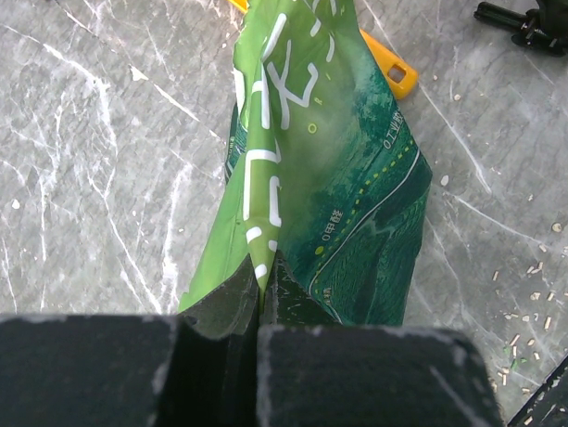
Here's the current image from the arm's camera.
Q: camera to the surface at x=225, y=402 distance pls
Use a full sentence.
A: From where the picture was taken, the surface at x=225, y=402 is about 2.4 inches away.
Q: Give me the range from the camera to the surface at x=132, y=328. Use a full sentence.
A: Measured from the camera, the surface at x=132, y=328 is 1.3 inches away.
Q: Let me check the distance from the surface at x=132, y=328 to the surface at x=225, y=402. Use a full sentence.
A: Measured point to point, the surface at x=132, y=328 and the surface at x=225, y=402 are 1.4 inches apart.
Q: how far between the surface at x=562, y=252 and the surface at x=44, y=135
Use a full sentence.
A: The surface at x=562, y=252 and the surface at x=44, y=135 sit about 18.2 inches from each other.
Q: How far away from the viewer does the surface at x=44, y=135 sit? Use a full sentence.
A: The camera sees the surface at x=44, y=135 at a depth of 14.3 inches.
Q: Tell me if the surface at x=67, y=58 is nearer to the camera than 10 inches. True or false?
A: False.
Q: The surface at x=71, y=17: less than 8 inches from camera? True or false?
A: False.
